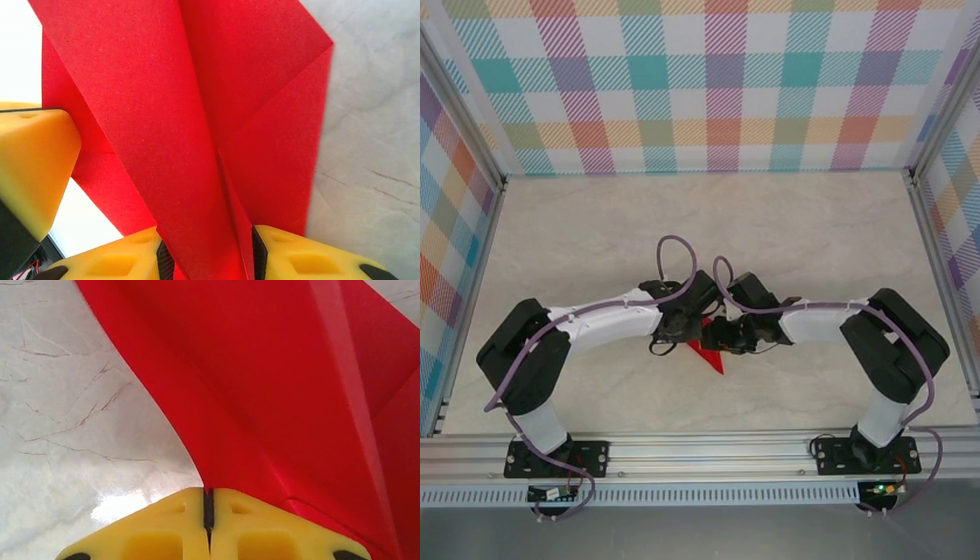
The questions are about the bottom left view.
For the fingertips to be even with the paper near (261, 354), the arm must advance 33 mm.
To bring the jaws onto the paper near (261, 354) vertically in the wrist view, the gripper should travel 27 mm up.
The paper near (261, 354) lies to the gripper's right.
